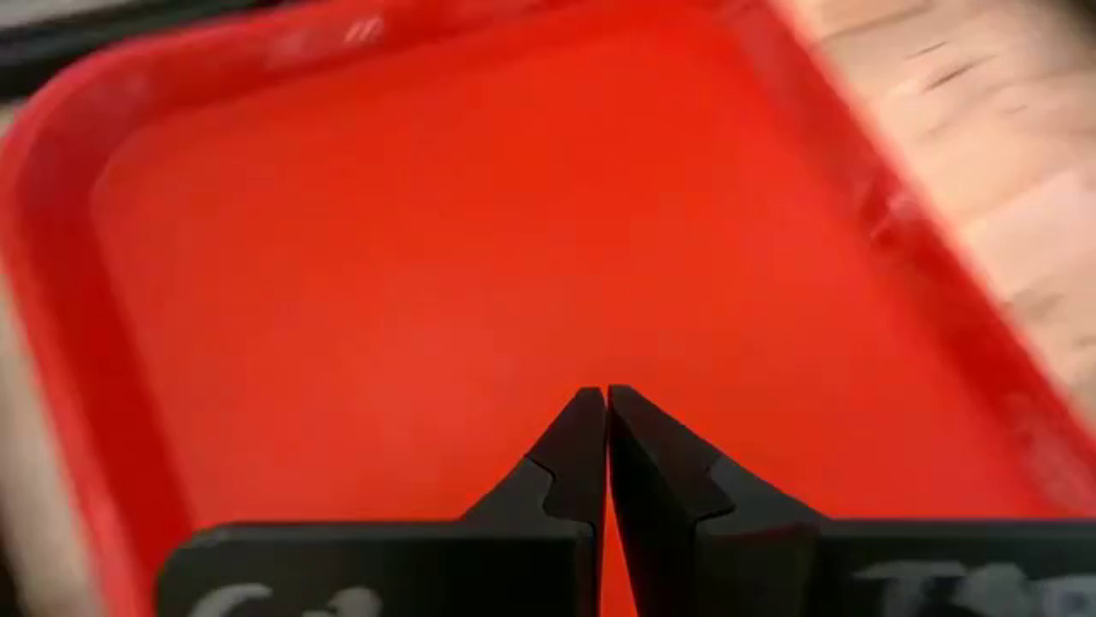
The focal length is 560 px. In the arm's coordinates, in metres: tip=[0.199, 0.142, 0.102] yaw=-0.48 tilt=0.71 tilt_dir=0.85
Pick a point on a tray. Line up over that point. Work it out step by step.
Tray: pixel (382, 216)
Going straight down, the gripper lands at: (523, 459)
Offset right in the image ≈ -0.062 m
Offset up in the image ≈ 0.097 m
Image right, in the arm's axes = (cos(yaw), sin(yaw)) = (cos(-0.48), sin(-0.48)) = (0.887, -0.462)
Image up, in the arm's axes = (-sin(yaw), cos(yaw)) = (0.462, 0.887)
Move = offset right · image right + offset up · image up = -0.062 · (0.887, -0.462) + 0.097 · (0.462, 0.887) = (-0.010, 0.115) m
New position = tip + move = (0.199, 0.142) + (-0.010, 0.115) = (0.189, 0.257) m
Length of the move = √((-0.010)² + 0.115²) = 0.115 m
Lined up already (within 0.02 m)? 0.115 ≥ 0.02, so no
